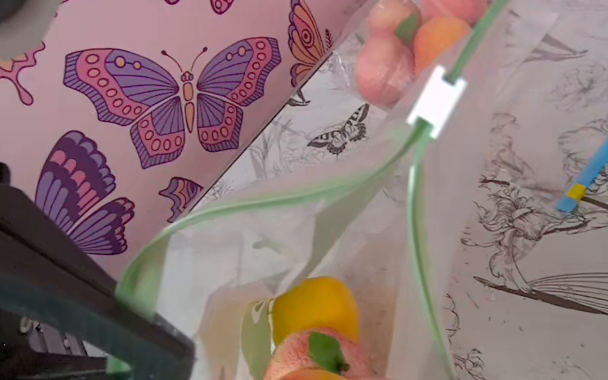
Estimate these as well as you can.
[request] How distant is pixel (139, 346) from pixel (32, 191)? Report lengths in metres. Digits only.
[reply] 0.573
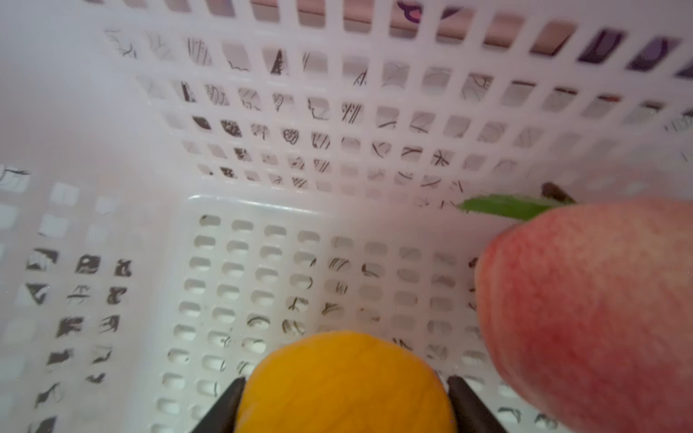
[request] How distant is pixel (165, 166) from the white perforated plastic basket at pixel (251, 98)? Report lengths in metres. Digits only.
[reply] 0.062
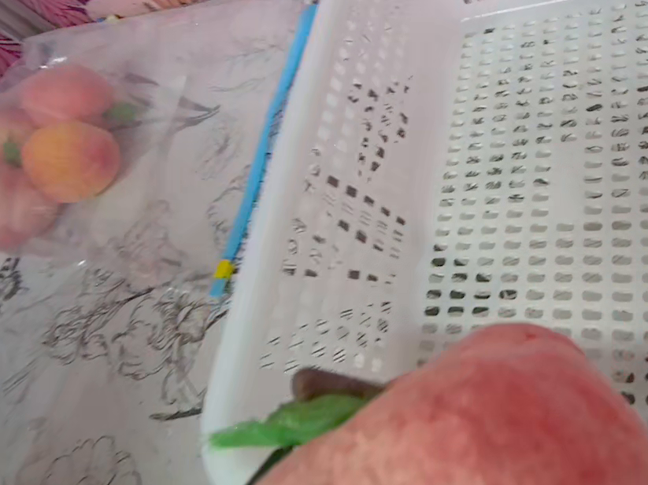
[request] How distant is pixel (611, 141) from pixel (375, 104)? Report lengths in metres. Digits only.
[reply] 0.148
